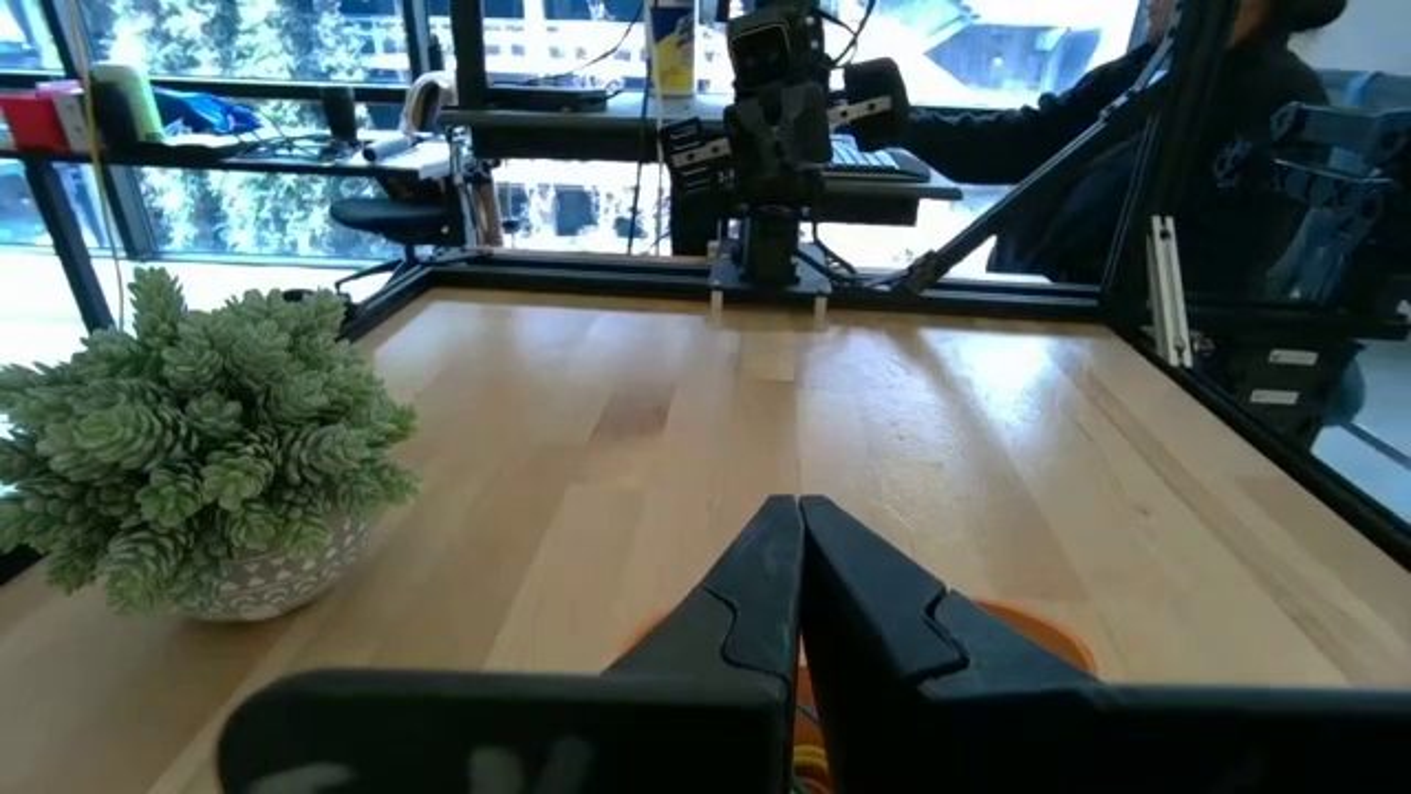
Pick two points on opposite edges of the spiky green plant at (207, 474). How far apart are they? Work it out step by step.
Real size ≈ 11.0 cm
Edge pixels: (207, 314), (207, 603)
Size in the image = 603 - 314 = 289 px
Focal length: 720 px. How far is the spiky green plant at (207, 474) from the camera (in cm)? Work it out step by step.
Depth = focal length · real size / size in the image = 720 · 11.0 / 289 = 27.4 cm
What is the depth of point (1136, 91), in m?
0.639
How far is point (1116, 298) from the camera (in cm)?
71.4
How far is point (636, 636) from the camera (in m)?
0.320
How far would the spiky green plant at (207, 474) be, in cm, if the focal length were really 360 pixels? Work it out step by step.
Depth = focal length · real size / size in the image = 360 · 11.0 / 289 = 13.7 cm
